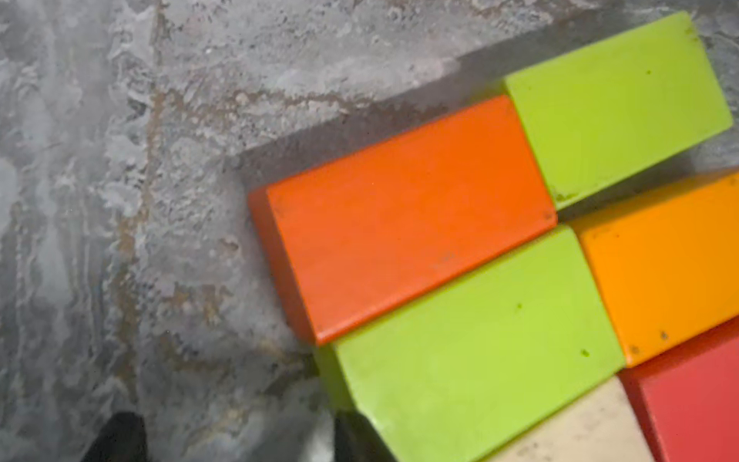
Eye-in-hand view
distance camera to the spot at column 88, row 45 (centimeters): 9
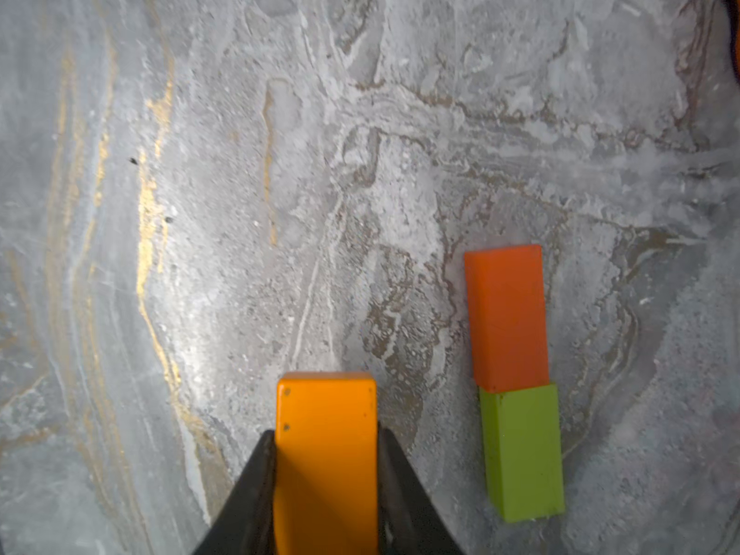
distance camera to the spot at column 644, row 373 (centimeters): 19
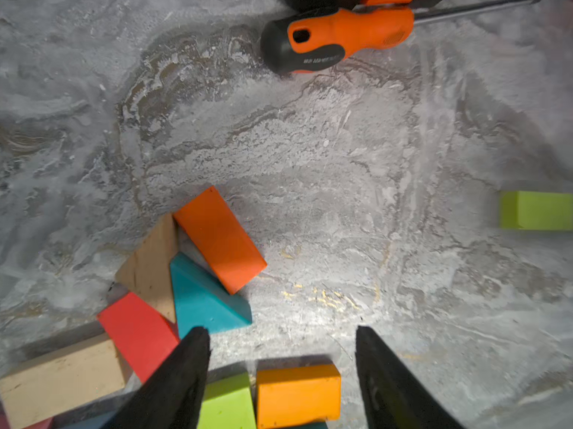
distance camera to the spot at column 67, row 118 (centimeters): 15
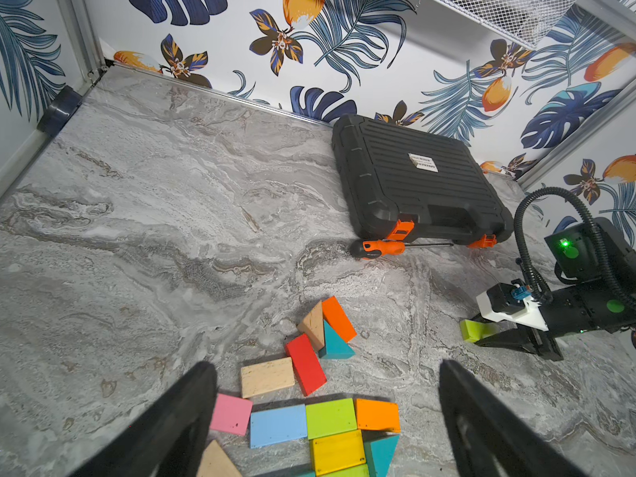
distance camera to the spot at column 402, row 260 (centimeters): 49
